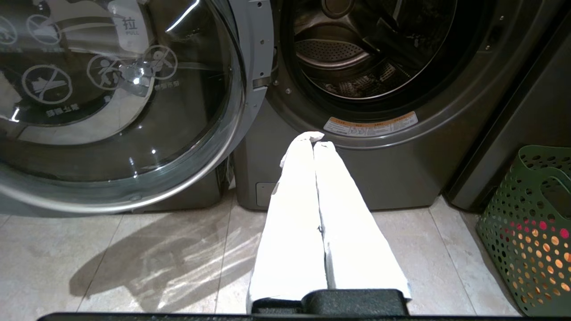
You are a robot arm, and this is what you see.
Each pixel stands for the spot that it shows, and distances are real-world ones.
Any idea how far the spot at pixel (x=394, y=147) is from the spot at pixel (x=539, y=228)? 377 millimetres
Estimate the distance that separates the spot at pixel (x=316, y=67) and the spot at pixel (x=16, y=294). 1163 millimetres
Need depth of the spot at pixel (x=16, y=294) from the camera. 757 millimetres
Depth estimate for the spot at pixel (x=516, y=97), please. 721 millimetres
What is the depth value of the spot at pixel (x=316, y=67)? 1150 millimetres
The spot at pixel (x=539, y=228) is how far from the camera? 671 millimetres
